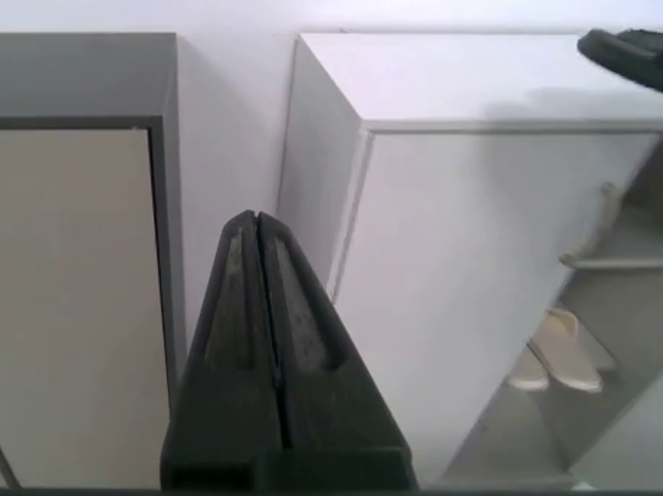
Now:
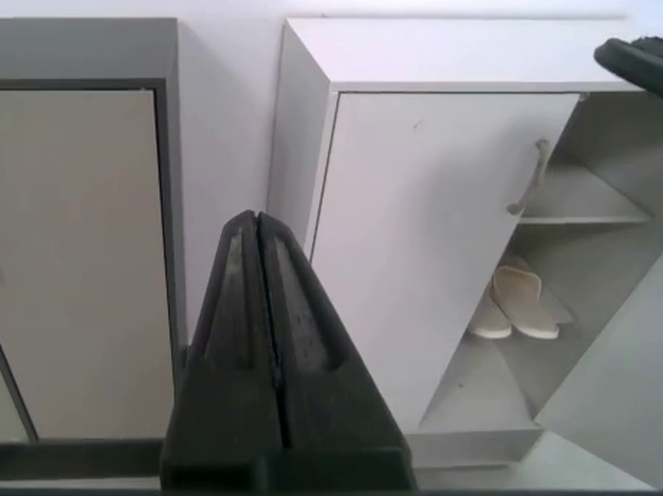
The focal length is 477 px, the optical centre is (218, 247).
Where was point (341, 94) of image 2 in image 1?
[374, 134]
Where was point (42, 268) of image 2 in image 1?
[21, 324]
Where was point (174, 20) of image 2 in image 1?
[172, 35]
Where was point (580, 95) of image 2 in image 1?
[655, 135]
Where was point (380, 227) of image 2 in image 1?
[412, 279]
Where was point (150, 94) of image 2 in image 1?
[144, 133]
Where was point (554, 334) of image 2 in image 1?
[596, 384]
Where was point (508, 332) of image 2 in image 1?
[545, 383]
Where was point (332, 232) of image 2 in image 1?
[357, 284]
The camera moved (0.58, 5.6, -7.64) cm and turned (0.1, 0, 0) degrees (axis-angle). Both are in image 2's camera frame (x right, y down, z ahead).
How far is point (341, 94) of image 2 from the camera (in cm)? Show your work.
Match in image 1: (374, 134)
Lens distortion: small
Corrected for the turn = (374, 134) rotated by (-0.1, 0, 0) degrees = (374, 135)
Parallax in y = 135 − 94 = 41 px
Pixels from centre = 135 − 247 = -112 px
Depth = (focal length × move down − pixels from centre × move ahead) ÷ parallax = (477 × 5.6 − (-112) × (-7.64)) ÷ 41 = (2671.2 − 855.68) ÷ 41 = 1815.52 ÷ 41 = 44.3 cm
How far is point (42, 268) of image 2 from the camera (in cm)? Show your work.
Match in image 1: (21, 324)
Lens distortion: small
Corrected for the turn = (21, 324) rotated by (-0.1, 0, 0) degrees = (21, 325)
Parallax in y = 325 − 268 = 57 px
Pixels from centre = 325 − 247 = 78 px
Depth = (focal length × move down − pixels from centre × move ahead) ÷ parallax = (477 × 5.6 − 78 × (-7.64)) ÷ 57 = (2671.2 − (-595.92)) ÷ 57 = 3267.12 ÷ 57 = 57.3 cm
